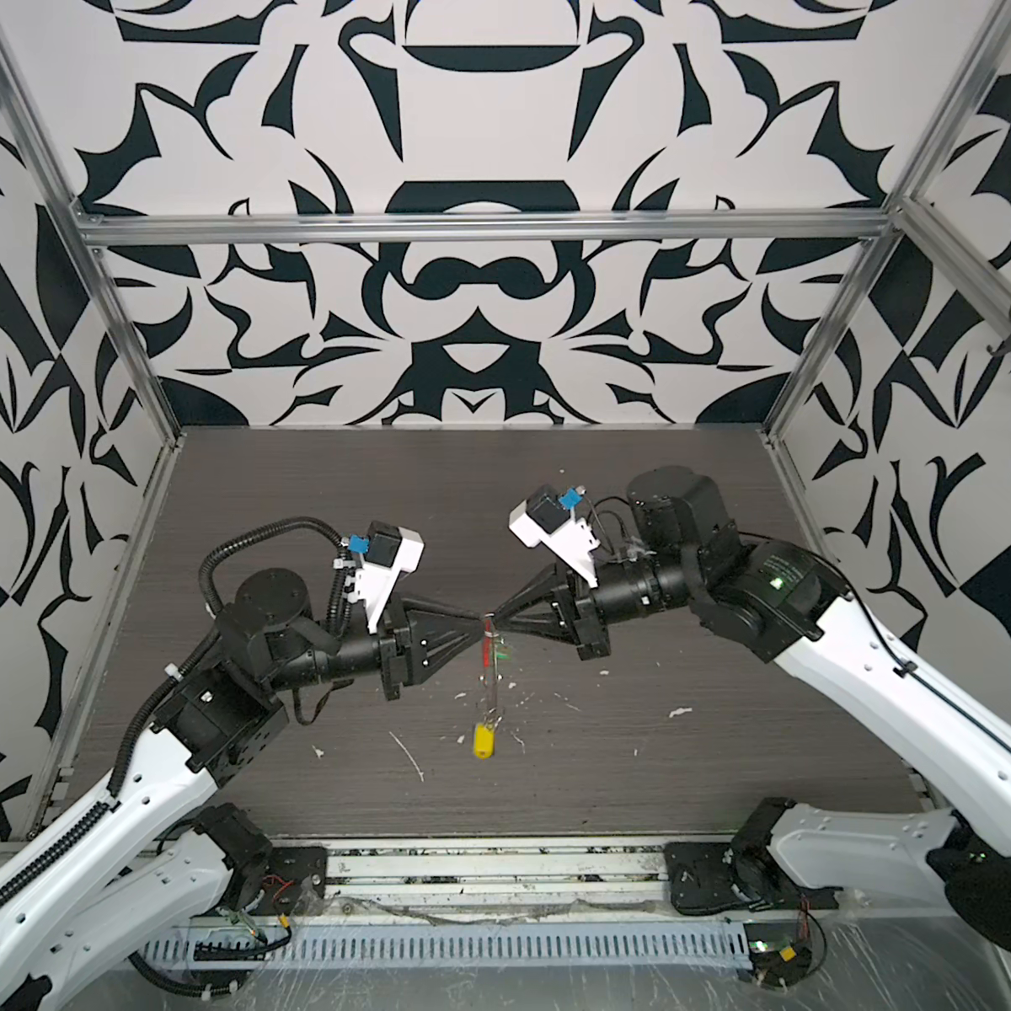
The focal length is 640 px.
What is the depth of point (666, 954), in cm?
71.0
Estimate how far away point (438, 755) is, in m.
0.85
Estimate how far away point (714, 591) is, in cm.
51.4
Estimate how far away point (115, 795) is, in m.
0.46
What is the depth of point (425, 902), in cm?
74.2
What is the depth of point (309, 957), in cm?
70.5
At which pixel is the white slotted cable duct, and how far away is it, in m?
(649, 943), 0.717 m
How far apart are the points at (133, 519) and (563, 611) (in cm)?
90.3
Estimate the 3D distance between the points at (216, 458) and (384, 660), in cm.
82.8
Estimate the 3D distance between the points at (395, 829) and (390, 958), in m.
0.13
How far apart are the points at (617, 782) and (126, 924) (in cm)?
56.7
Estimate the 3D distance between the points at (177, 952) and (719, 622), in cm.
69.1
